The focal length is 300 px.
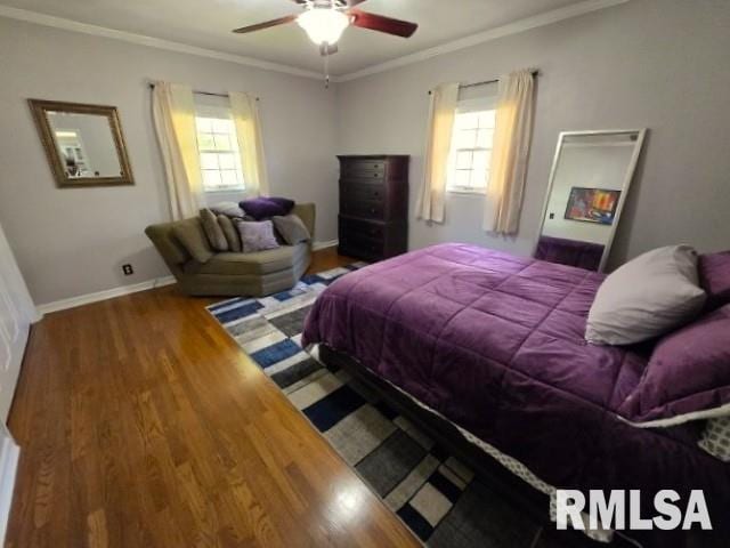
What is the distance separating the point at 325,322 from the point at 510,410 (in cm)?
111

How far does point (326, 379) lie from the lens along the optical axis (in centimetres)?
198

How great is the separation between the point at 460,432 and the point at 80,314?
3.46m

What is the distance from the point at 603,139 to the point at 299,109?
3.54 meters

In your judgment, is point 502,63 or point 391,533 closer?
point 391,533

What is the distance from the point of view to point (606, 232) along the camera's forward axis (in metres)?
2.59

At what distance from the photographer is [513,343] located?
122 centimetres

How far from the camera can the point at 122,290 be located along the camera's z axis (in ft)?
10.8

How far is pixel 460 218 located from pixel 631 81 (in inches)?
69.4

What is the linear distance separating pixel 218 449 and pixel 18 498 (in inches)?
30.7

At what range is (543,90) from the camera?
2.75 m

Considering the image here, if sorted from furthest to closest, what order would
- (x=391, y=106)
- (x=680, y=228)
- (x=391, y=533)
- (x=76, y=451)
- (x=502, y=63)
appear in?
(x=391, y=106) > (x=502, y=63) > (x=680, y=228) > (x=76, y=451) > (x=391, y=533)

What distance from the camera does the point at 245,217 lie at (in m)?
3.46

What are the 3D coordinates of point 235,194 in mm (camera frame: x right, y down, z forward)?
(-1653, -1012, 3893)

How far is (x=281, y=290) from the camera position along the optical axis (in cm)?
326

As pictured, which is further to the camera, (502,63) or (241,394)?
(502,63)

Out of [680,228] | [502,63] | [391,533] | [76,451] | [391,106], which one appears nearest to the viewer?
[391,533]

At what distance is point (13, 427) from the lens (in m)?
1.64

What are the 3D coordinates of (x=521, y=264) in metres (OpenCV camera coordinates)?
(1.12, -0.07, 2.17)

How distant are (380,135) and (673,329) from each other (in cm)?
383

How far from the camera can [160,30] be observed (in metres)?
2.80

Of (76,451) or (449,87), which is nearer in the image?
(76,451)

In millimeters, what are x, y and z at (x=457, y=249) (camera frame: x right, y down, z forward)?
(759, -200, 2490)
